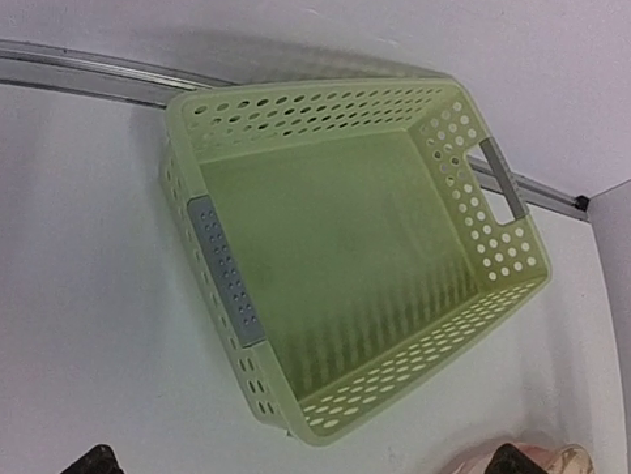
Q: quick q: the spot at pixel x=120, y=355 under 34 centimetres from the cam? Answer yes or no.
A: Yes
Q: quick q: the spot at pixel x=401, y=431 under 80 centimetres from the cam? Answer yes or no.
A: Yes
Q: quick q: the spot at pixel x=421, y=267 under 75 centimetres from the cam? Answer yes or no.
A: Yes
Q: quick q: the spot at pixel x=238, y=434 under 37 centimetres from the cam? Answer yes or no.
A: Yes
Q: quick q: the spot at pixel x=574, y=229 under 100 centimetres from the cam? Answer yes or no.
A: Yes
